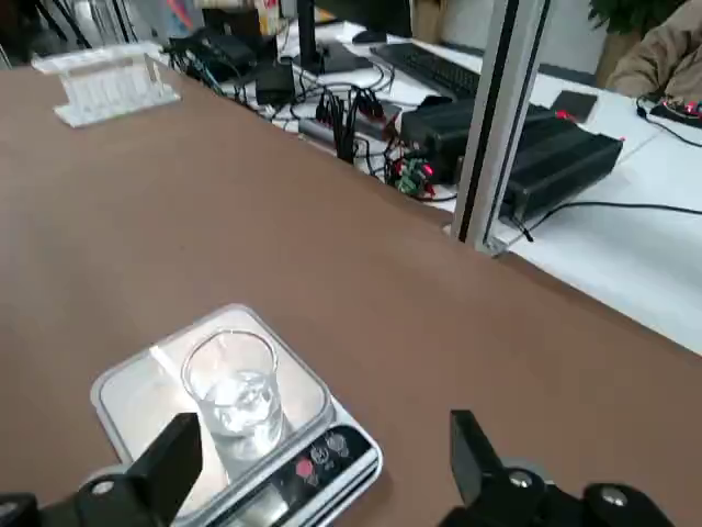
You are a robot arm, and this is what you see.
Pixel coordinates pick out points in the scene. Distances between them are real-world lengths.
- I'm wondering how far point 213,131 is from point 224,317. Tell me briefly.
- Best guess: 51.1 cm.
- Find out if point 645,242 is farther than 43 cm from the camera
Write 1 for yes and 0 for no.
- 1
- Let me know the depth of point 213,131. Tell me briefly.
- 77.8 cm from the camera.
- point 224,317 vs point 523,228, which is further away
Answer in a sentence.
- The farther one is point 523,228.
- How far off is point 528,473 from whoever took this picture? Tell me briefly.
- Estimated at 9.6 cm.
